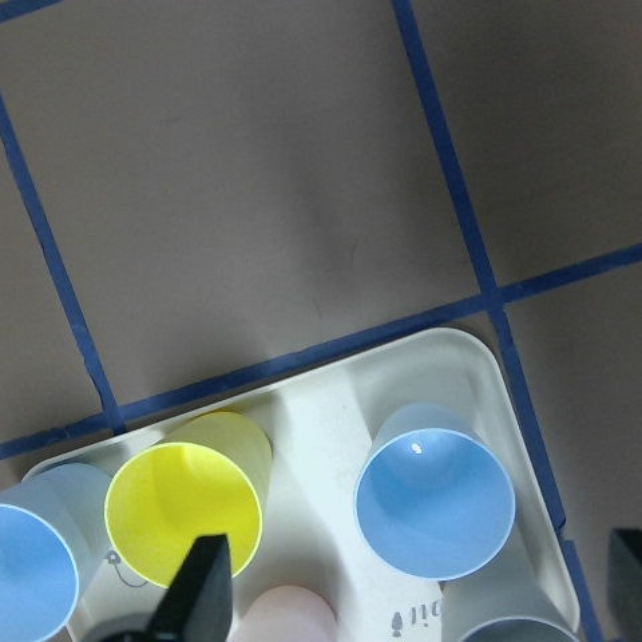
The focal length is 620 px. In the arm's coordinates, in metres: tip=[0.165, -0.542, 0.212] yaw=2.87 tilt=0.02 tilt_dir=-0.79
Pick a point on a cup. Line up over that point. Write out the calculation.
Cup: at (20, 554)
Where the gripper would land: (397, 382)
Gap right in the image ≈ -0.196 m
Gap up in the image ≈ -0.072 m
Image right, in the arm's axes = (cos(yaw), sin(yaw)) = (cos(2.87), sin(2.87)) = (-0.963, 0.268)
Image up, in the arm's axes = (-sin(yaw), cos(yaw)) = (-0.268, -0.963)
Move = gap right · image right + gap up · image up = -0.196 · (-0.963, 0.268) + (-0.072) · (-0.268, -0.963) = (0.208, 0.017) m
New position = tip + move = (0.165, -0.542) + (0.208, 0.017) = (0.373, -0.525) m
Length of the move = √(0.208² + 0.017²) = 0.209 m
Lined up already (within 0.02 m)? 0.209 ≥ 0.02, so no
